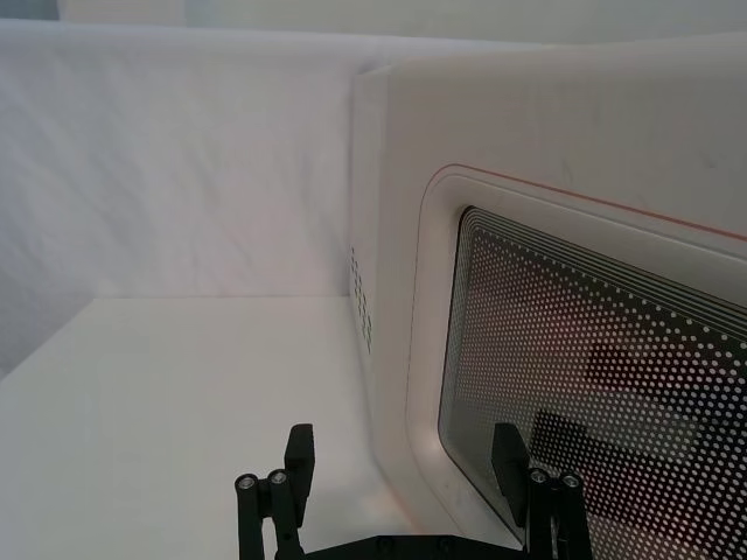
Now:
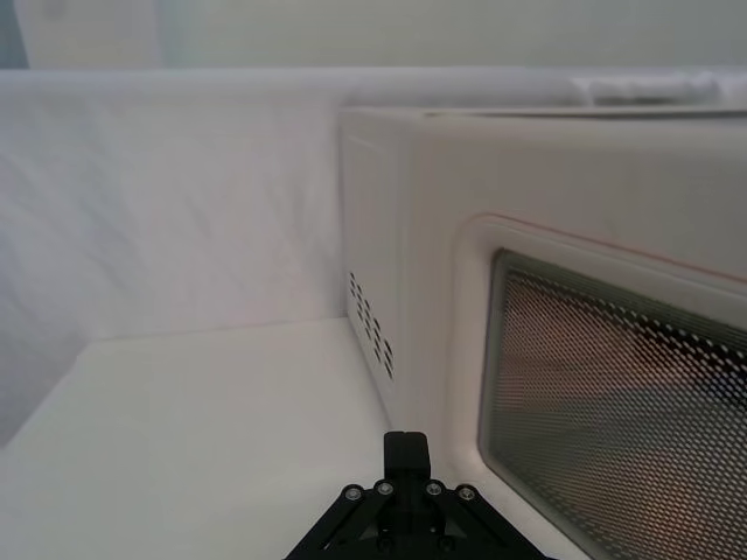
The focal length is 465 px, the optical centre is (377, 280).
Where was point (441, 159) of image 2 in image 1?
[415, 106]
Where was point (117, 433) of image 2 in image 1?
[96, 385]
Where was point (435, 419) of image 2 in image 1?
[401, 398]
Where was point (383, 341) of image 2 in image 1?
[367, 316]
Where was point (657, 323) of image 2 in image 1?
[619, 290]
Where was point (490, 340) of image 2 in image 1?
[455, 312]
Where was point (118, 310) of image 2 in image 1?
[122, 268]
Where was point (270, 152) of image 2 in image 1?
[280, 118]
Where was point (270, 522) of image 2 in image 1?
[224, 488]
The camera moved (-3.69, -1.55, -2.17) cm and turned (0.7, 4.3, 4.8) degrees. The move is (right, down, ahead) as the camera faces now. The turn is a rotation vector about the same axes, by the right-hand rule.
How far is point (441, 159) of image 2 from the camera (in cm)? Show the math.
Match in image 1: (415, 106)
Lens distortion: small
Corrected for the turn = (415, 106) rotated by (-0.7, -4.3, -4.8) degrees = (366, 112)
Disparity in x = 366 - 441 = -75 px
Pixels from centre = 366 - 377 = -11 px
Depth = (focal length × move right - pixels from centre × move ahead) / disparity = (465 × (-3.69) - (-11) × (-2.17)) / (-75) = (-1715.85 - 23.87) / (-75) = -1739.72 / (-75) = 23.2 cm
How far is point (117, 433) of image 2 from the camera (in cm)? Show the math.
Match in image 1: (96, 385)
Lens distortion: small
Corrected for the turn = (96, 385) rotated by (-0.7, -4.3, -4.8) degrees = (56, 422)
Disparity in x = 56 - 117 = -61 px
Pixels from centre = 56 - 377 = -321 px
Depth = (focal length × move right - pixels from centre × move ahead) / disparity = (465 × (-3.69) - (-321) × (-2.17)) / (-61) = (-1715.85 - 696.57) / (-61) = -2412.42 / (-61) = 39.5 cm
